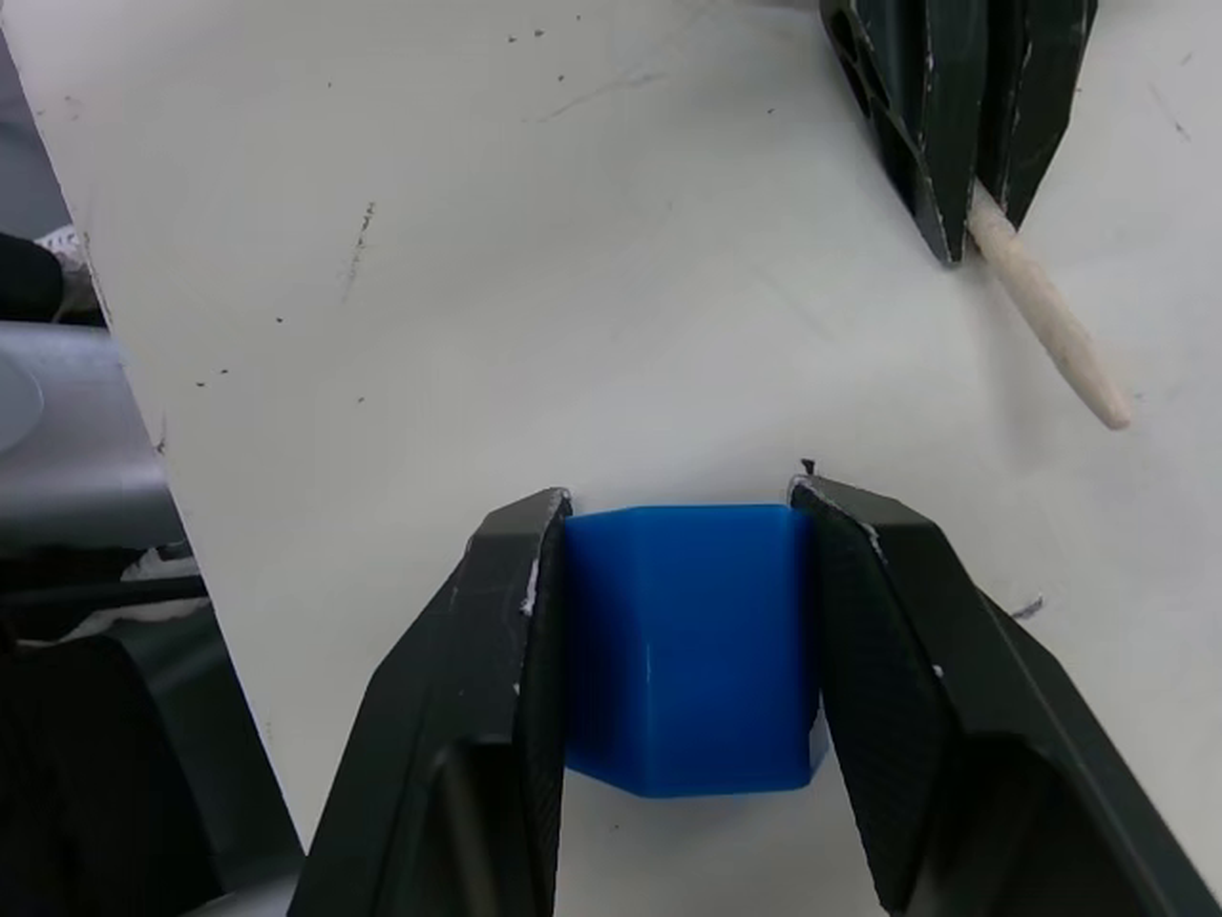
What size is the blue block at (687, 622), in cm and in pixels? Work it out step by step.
Real span ≈ 2.9 cm
Opposite edges: (684, 509), (692, 793)
Span in the image = sqrt((692 - 684)^2 + (793 - 509)^2) = 284 px
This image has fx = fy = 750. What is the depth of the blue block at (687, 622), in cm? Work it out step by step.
Distance from the camera = focal length * real span / span in the image = 750 * 2.9 / 284 = 7.7 cm
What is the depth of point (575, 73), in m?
0.130
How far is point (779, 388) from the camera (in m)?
0.112
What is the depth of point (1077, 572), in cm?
10.2
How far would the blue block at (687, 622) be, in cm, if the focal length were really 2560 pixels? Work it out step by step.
Distance from the camera = focal length * real span / span in the image = 2560 * 2.9 / 284 = 26.1 cm
